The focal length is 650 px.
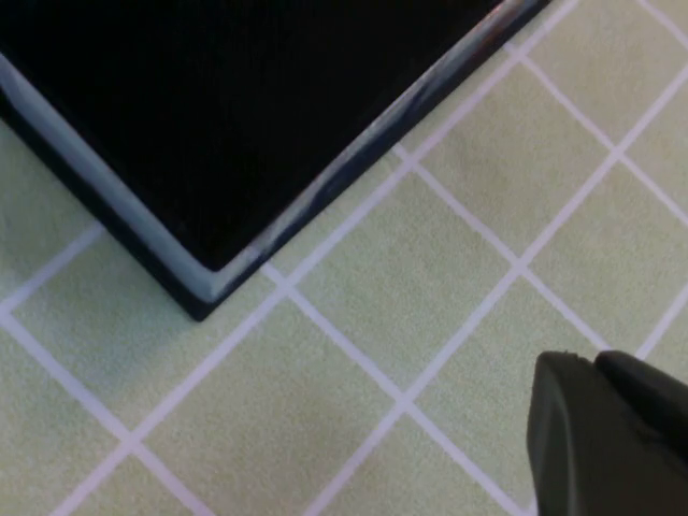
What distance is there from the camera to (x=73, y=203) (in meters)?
0.151

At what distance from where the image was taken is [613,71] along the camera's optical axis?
19.2 centimetres

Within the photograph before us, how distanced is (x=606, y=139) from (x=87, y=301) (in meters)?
0.145

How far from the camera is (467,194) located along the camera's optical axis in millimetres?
173

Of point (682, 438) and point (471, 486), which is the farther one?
point (471, 486)

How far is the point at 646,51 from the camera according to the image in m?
0.196

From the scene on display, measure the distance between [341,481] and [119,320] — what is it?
0.203ft

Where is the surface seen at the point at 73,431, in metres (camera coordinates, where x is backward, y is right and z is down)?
(-0.139, -0.057, 0.035)

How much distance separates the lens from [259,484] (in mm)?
144

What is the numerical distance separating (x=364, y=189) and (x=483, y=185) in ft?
0.108

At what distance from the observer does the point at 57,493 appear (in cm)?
13.6

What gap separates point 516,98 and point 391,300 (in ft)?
0.229

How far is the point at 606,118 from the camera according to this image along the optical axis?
18.8cm

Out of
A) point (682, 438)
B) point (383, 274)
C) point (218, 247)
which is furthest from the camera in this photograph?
point (383, 274)

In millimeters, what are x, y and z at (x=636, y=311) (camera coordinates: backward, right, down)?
(-175, 79, 12)

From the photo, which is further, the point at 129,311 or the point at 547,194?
the point at 547,194

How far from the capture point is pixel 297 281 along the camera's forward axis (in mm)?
158

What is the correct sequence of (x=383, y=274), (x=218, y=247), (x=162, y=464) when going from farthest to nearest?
(x=383, y=274) → (x=162, y=464) → (x=218, y=247)

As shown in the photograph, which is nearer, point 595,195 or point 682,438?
point 682,438

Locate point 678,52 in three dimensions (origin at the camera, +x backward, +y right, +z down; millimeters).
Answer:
(-199, 103, -65)

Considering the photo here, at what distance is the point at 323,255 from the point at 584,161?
8.0 cm

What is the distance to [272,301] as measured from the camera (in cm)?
15.5
